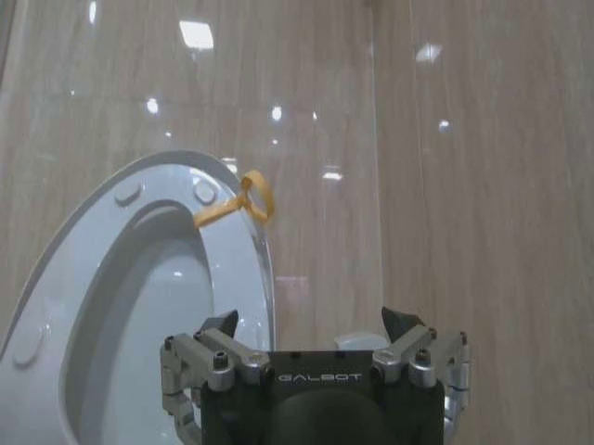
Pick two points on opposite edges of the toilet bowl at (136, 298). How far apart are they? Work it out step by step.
Physical size ≈ 38.1 cm
Endpoints: (21, 298), (273, 298)
Size in pixels = 273 - 21 = 252 px
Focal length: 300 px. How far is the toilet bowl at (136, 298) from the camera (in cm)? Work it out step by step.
Depth = focal length × physical size / size in pixels = 300 × 38.1 / 252 = 45.4 cm
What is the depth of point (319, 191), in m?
0.847
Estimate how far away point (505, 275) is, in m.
0.381
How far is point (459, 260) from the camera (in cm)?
47.8
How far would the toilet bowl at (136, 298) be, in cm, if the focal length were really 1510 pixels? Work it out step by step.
Depth = focal length × physical size / size in pixels = 1510 × 38.1 / 252 = 228.3 cm
